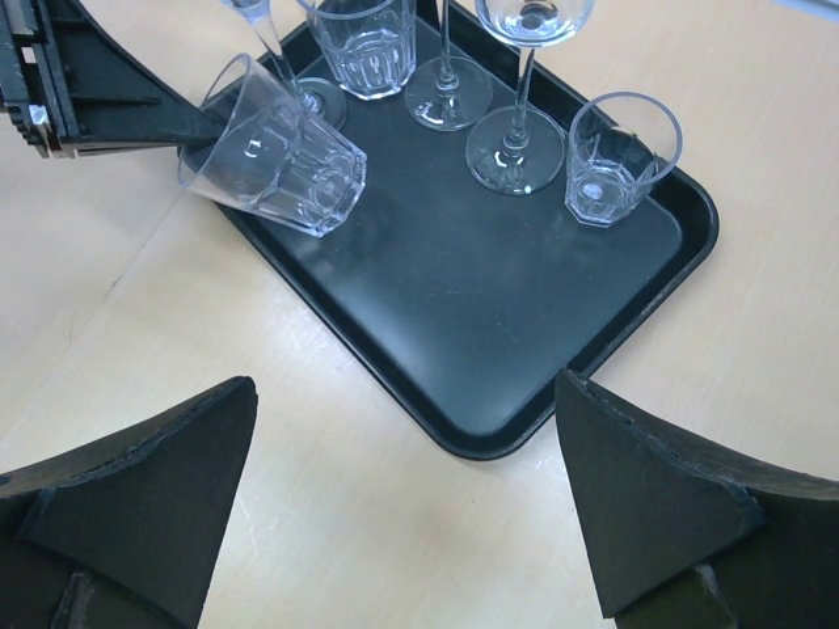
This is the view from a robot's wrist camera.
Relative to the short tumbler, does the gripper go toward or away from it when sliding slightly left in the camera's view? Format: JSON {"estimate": "away from"}
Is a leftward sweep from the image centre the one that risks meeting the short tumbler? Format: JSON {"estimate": "no"}
